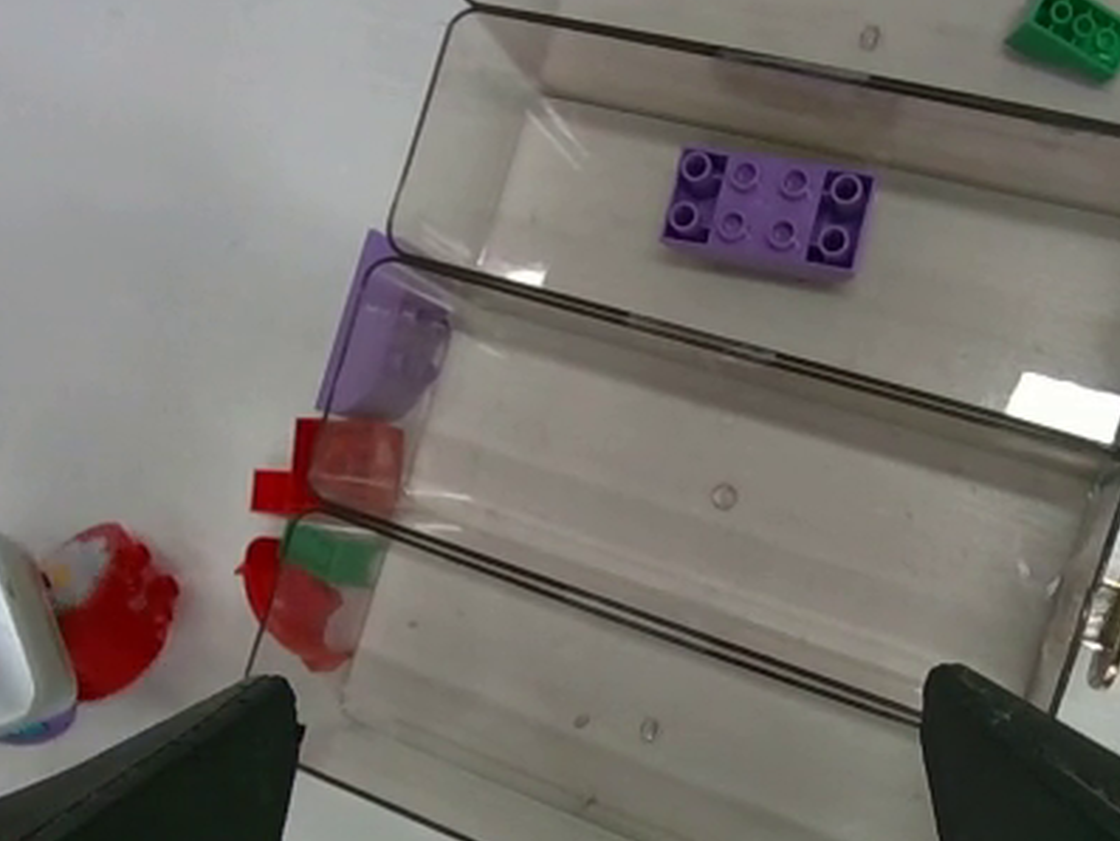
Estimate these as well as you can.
- Is the purple brick at pixel (x=771, y=213) the wrong answer to 'which is more to the right in this image, the purple brick at pixel (x=771, y=213) or the dark green brick at pixel (x=1070, y=26)?'
Options: yes | no
- yes
- If someone behind the camera can't find the dark green brick at pixel (x=1070, y=26), should I say check to the right or left of the purple brick at pixel (x=771, y=213)?
Options: left | right
- right
